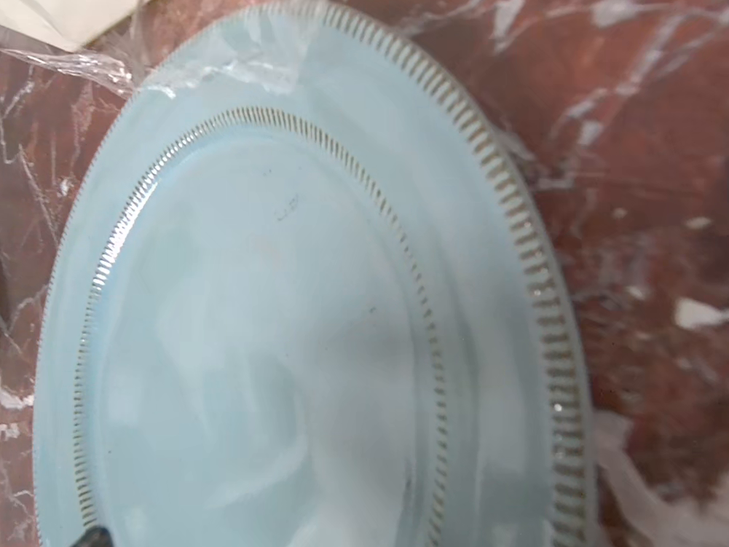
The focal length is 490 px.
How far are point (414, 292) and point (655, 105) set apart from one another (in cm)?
5.8

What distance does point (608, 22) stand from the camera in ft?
0.34

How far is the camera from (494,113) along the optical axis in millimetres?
118

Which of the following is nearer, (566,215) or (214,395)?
(566,215)

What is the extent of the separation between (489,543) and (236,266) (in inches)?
3.86

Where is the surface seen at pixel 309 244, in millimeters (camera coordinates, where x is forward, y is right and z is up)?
(134, -16, 7)

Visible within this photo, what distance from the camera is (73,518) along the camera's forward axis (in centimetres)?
19.4

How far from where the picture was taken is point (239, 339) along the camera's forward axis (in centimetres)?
14.8

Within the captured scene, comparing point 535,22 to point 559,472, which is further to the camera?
point 535,22

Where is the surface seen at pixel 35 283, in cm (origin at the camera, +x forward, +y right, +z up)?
(27.5, -19.5, -0.6)

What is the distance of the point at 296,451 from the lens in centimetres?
13.2

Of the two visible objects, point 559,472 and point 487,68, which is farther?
point 487,68

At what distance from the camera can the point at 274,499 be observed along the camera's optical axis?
5.36 inches

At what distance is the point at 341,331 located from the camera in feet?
0.41

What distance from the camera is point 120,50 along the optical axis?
240mm

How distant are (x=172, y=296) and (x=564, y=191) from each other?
0.13 m

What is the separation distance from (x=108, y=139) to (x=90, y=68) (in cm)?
9.4

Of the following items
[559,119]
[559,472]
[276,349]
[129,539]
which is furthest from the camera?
[129,539]

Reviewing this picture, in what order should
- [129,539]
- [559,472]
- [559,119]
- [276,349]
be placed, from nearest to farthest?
1. [559,472]
2. [559,119]
3. [276,349]
4. [129,539]

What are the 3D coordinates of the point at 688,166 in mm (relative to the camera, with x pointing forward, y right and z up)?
(95, 59, 18)

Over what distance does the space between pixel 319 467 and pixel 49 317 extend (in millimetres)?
161

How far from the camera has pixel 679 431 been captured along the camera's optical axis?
0.09 meters
